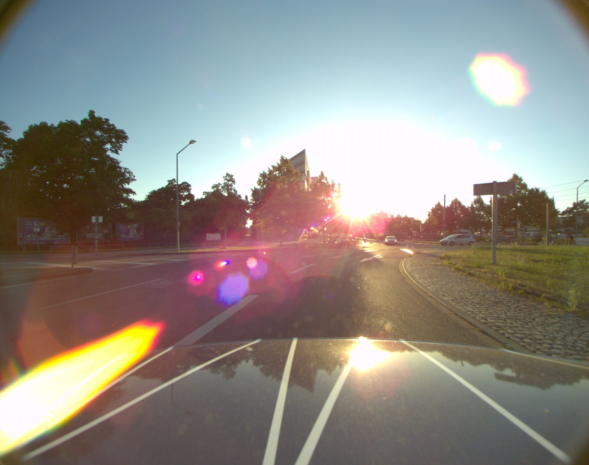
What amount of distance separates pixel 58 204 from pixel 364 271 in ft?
105

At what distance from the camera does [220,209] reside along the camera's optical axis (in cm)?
2290

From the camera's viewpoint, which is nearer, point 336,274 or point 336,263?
point 336,274

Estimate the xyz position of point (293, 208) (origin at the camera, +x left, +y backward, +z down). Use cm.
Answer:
(33, -2826, -364)

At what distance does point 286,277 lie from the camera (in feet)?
26.3

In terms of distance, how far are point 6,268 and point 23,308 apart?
37.1 ft

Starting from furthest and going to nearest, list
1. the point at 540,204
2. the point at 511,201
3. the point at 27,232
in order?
1. the point at 511,201
2. the point at 540,204
3. the point at 27,232

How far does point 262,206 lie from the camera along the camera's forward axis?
91.4 feet

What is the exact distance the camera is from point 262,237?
182 ft

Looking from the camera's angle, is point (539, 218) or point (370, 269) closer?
point (370, 269)

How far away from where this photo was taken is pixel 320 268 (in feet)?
32.2

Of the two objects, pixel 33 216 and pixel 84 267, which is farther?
pixel 33 216

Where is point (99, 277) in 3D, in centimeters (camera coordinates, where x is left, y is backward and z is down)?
(830, -874, 181)

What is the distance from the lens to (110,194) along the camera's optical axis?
22355mm

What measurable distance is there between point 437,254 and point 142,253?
2461 cm

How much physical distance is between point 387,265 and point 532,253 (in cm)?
910

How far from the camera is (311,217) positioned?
29.1 meters

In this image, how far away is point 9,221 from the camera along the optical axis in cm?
1974

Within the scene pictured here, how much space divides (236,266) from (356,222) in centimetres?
5201

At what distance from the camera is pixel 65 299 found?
18.7 feet

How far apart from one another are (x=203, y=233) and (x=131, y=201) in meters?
17.3

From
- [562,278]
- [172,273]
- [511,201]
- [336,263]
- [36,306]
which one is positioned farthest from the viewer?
[511,201]

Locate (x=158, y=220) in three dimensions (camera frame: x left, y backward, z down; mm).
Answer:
(21457, -32338, -2309)
